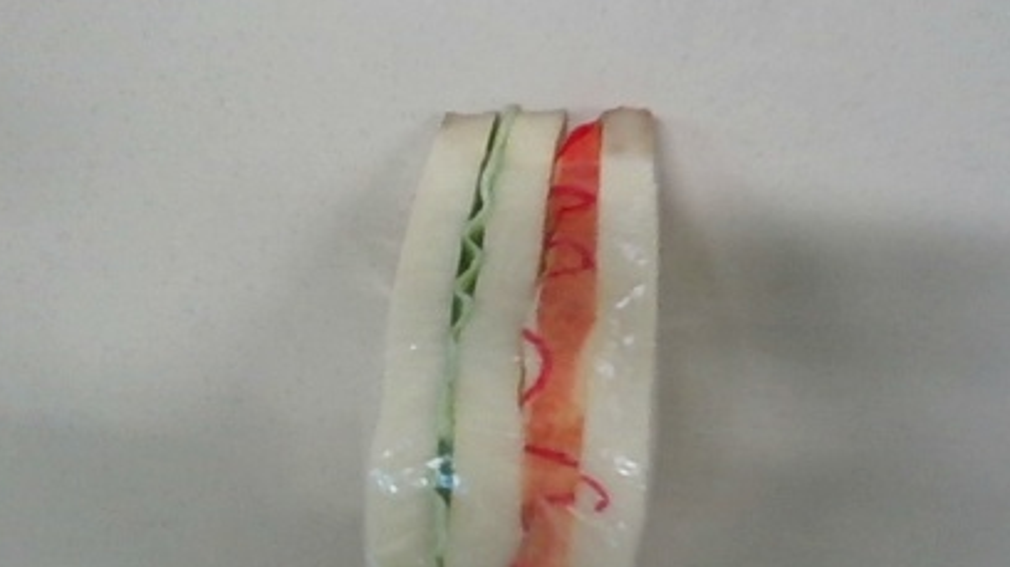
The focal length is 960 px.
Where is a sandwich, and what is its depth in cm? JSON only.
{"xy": [516, 498], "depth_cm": 14.7}
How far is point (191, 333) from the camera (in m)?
0.23
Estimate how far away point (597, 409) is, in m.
0.15
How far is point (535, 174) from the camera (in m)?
0.18
